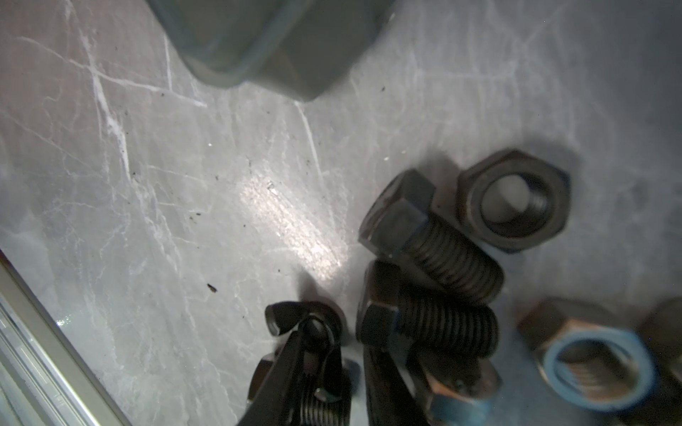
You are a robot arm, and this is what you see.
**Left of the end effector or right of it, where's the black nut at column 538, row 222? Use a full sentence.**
To center on the black nut at column 538, row 222, the arm must translate right.

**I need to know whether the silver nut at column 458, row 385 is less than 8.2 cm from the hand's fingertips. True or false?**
True.

